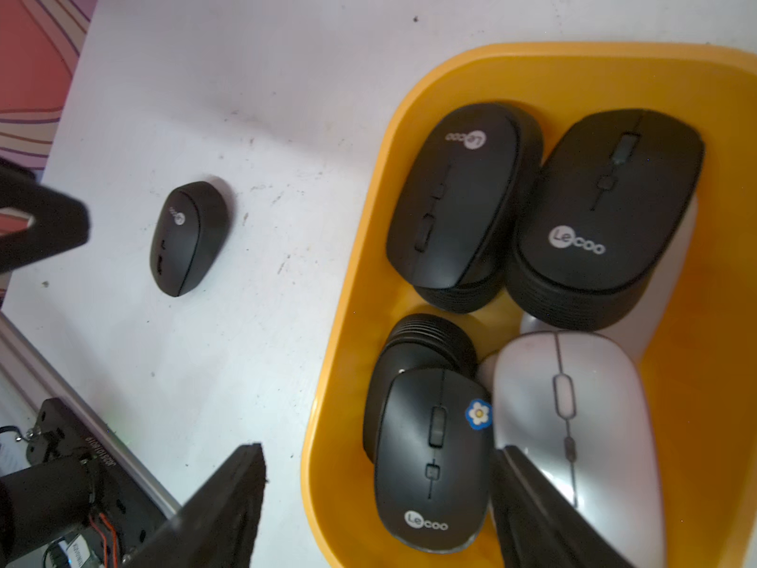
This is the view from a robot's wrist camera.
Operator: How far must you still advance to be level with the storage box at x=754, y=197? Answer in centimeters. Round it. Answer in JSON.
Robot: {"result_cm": 6}
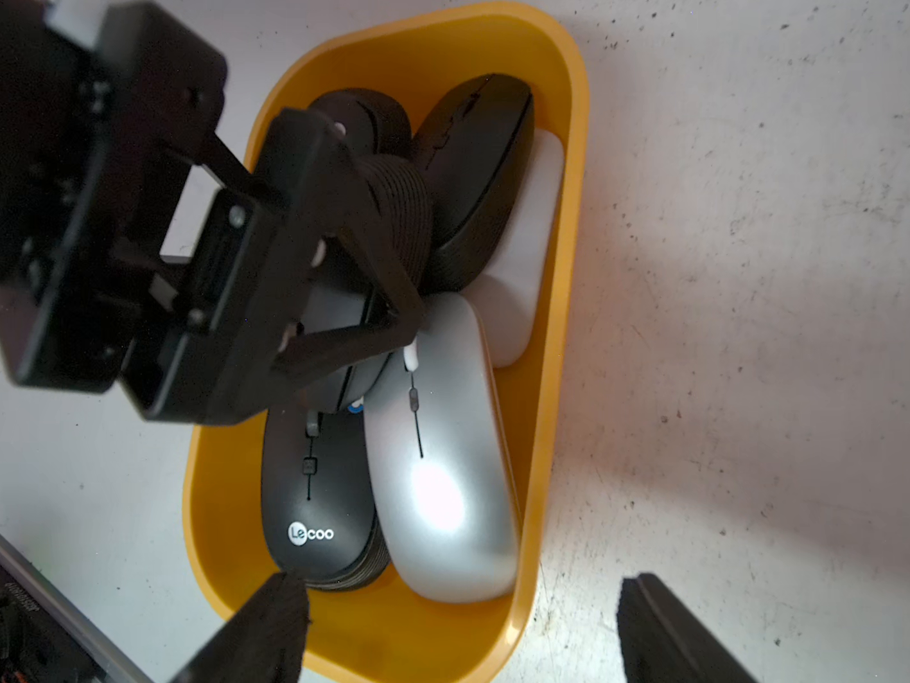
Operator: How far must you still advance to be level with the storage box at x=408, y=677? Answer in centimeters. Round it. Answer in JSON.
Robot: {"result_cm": 3}
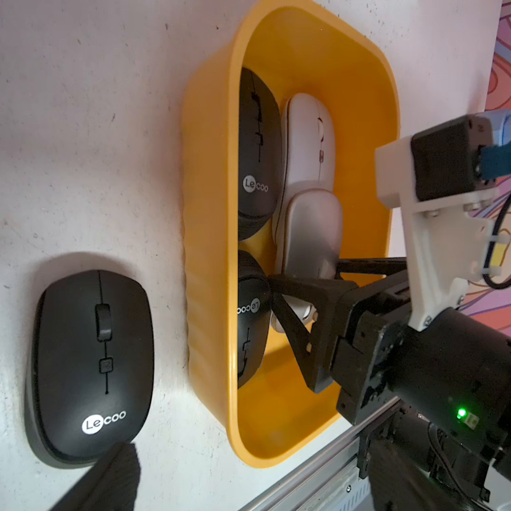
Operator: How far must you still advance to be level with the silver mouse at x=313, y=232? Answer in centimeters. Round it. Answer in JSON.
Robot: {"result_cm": 17}
